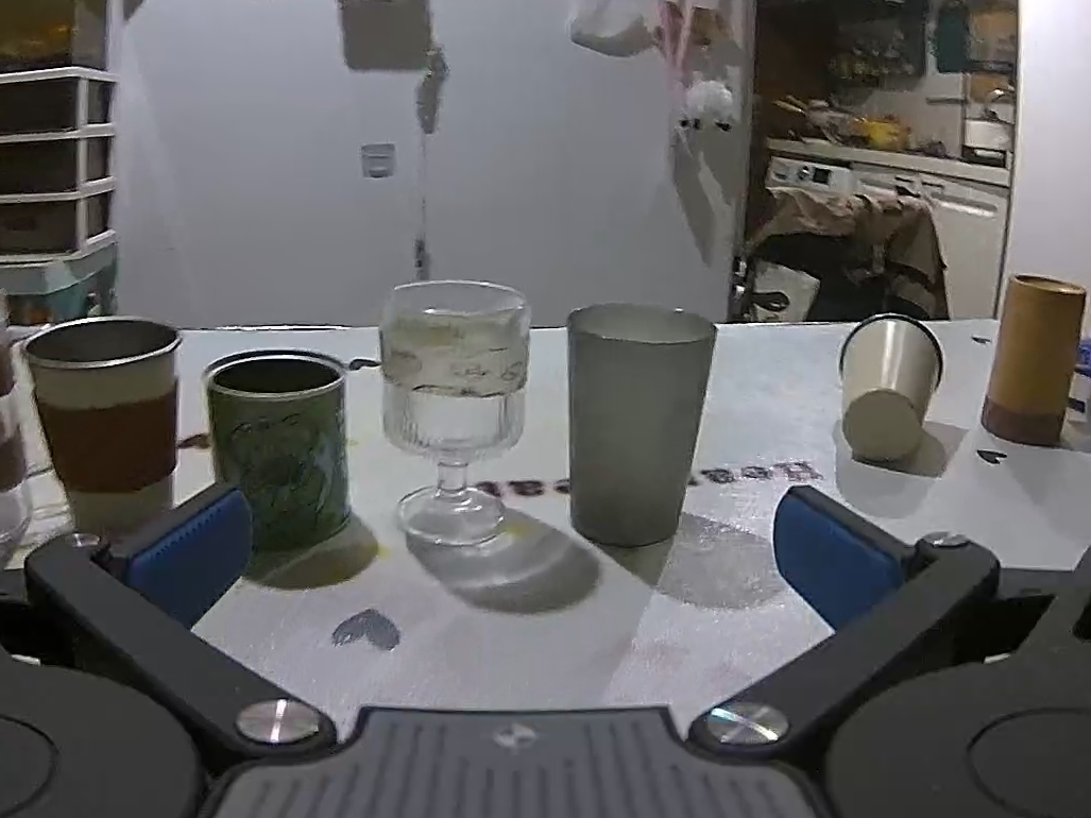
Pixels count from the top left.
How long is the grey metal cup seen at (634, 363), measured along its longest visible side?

About 4.8 inches.

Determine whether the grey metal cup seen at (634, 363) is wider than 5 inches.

Nope.

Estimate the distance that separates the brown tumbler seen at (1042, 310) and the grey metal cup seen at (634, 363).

About 13.7 inches.

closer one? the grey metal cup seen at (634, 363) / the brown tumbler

The grey metal cup.

